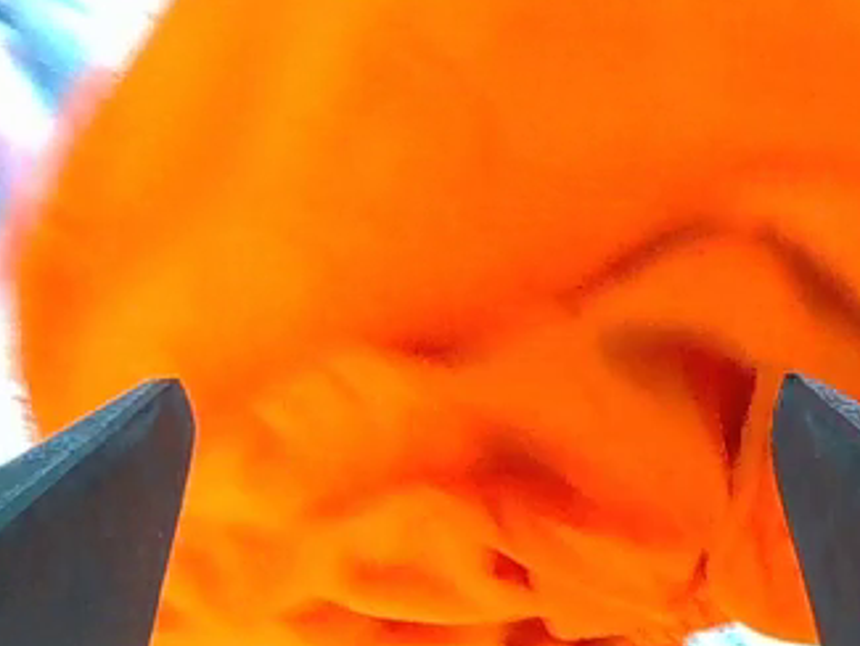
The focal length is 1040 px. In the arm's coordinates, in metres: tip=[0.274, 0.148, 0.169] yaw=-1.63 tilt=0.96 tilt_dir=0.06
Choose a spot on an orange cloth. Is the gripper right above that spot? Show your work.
Orange cloth: at (583, 112)
Going straight down, the gripper lands at: (551, 388)
Offset right in the picture ≈ 0.010 m
Offset up in the picture ≈ 0.062 m
Picture right, in the arm's axes = (cos(yaw), sin(yaw)) = (cos(-1.63), sin(-1.63)) = (-0.059, -0.998)
Picture up, in the arm's axes = (-sin(yaw), cos(yaw)) = (0.998, -0.059)
Move = offset right × picture right + offset up × picture up = 0.010 × (-0.059, -0.998) + 0.062 × (0.998, -0.059) = (0.061, -0.014) m
Target = tip + move = (0.274, 0.148) + (0.061, -0.014) = (0.335, 0.134) m
Length of the move = √(0.061² + (-0.014)²) = 0.063 m
Lined up (within 0.02 m)? 0.063 ≥ 0.02, so no
